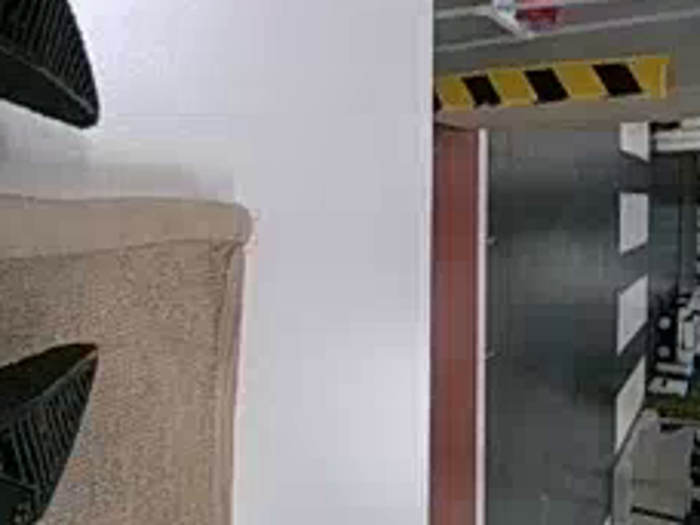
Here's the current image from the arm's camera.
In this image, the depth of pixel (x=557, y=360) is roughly 4254 millimetres.
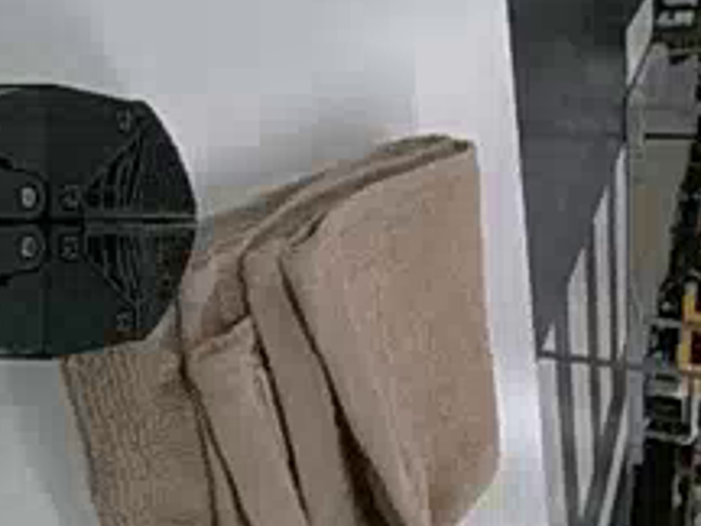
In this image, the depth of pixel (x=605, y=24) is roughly 5155 millimetres.
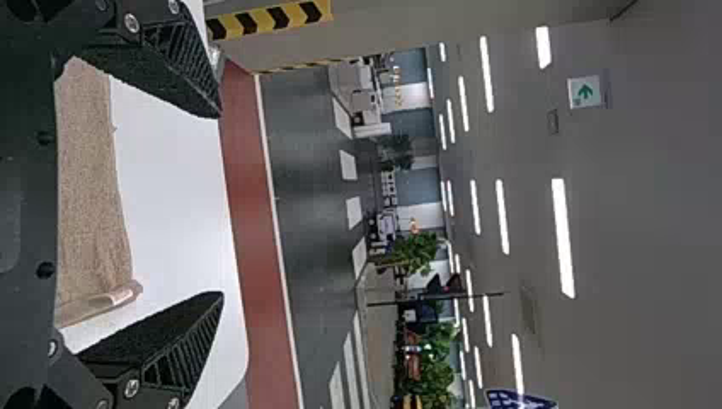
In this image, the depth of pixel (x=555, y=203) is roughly 3889 millimetres.
